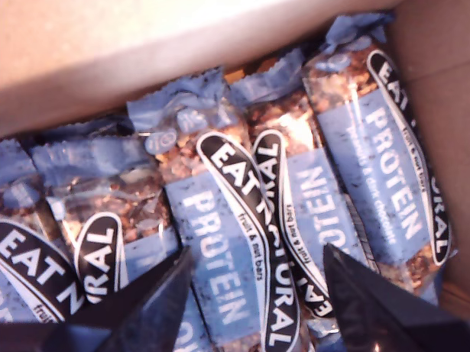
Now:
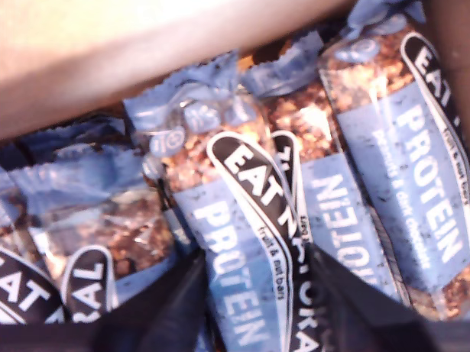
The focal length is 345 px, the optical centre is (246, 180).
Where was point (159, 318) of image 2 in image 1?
on the gripper
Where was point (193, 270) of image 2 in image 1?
on the gripper
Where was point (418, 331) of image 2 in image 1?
on the gripper
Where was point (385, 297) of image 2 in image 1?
on the gripper
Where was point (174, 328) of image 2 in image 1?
on the gripper
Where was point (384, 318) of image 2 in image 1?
on the gripper
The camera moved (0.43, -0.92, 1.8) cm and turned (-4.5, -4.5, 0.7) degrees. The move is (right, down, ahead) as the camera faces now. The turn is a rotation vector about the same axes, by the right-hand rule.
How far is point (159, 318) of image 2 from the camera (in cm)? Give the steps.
Match in image 1: it moves with the camera, so can't triangulate
Estimated depth ≈ 8.0 cm
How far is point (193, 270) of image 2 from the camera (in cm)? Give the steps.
Match in image 1: it moves with the camera, so can't triangulate
Estimated depth ≈ 10.6 cm
